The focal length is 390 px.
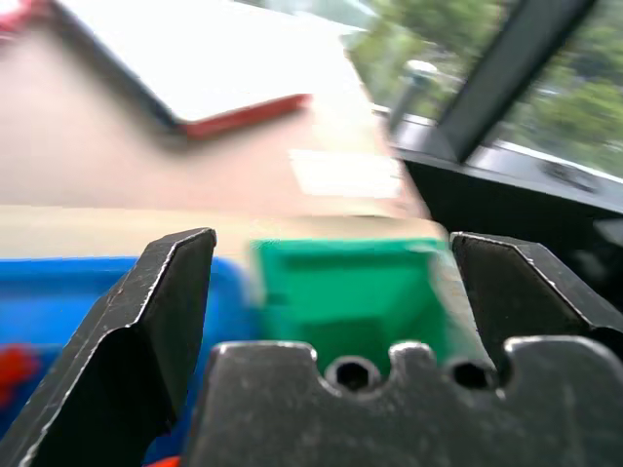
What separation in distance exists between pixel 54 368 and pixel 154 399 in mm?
18

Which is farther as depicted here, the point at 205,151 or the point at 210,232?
the point at 205,151

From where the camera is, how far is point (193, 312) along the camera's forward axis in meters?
0.081

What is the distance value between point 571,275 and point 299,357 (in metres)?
0.053

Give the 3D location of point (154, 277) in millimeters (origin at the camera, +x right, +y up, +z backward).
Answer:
(-27, -8, -67)

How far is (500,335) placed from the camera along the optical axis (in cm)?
8.2

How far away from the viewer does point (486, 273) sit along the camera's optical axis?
0.088 m

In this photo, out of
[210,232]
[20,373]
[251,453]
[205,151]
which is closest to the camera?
[251,453]

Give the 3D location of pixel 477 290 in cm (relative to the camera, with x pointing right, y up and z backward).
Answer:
(4.0, -1.4, -9.3)

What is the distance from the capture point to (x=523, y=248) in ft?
0.255

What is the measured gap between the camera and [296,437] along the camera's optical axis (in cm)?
4.3

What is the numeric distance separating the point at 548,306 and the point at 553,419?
0.092 ft

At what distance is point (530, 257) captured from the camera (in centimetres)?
7.4

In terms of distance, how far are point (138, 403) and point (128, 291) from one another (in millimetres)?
19

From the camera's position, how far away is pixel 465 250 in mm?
99

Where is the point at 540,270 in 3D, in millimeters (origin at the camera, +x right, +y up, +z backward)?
(42, -7, -71)

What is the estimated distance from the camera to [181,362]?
0.072 meters

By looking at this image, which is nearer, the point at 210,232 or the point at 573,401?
the point at 573,401

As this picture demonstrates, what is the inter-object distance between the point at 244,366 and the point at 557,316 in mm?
53

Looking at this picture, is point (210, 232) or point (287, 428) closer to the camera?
point (287, 428)

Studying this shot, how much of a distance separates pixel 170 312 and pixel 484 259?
6.9 cm

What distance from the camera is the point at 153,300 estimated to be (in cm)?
6.2

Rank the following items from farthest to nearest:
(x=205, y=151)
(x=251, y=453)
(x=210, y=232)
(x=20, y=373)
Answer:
(x=205, y=151), (x=20, y=373), (x=210, y=232), (x=251, y=453)
